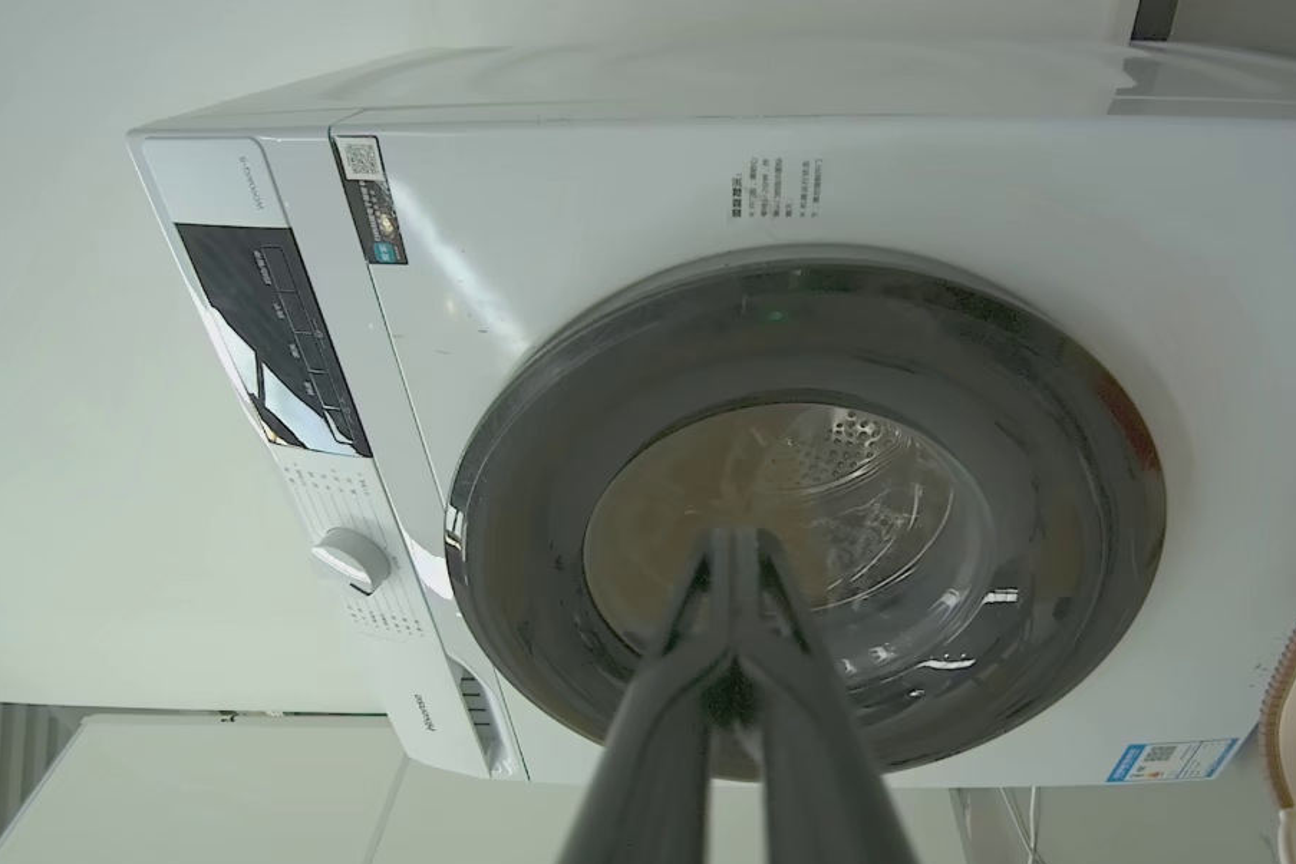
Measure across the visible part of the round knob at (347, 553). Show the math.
Real size ≈ 5.2 cm
Edges: (327, 533), (377, 584)
Apparent size = √((377 - 327)² + (584 - 533)²) = 71 px
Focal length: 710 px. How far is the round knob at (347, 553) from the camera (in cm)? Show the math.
Depth = focal length · real size / apparent size = 710 · 5.2 / 71 = 52.0 cm
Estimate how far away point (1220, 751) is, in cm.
68.3
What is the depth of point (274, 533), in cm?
138.1
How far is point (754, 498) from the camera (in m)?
0.548
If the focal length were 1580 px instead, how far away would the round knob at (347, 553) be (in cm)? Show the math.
Depth = focal length · real size / apparent size = 1580 · 5.2 / 71 = 115.7 cm
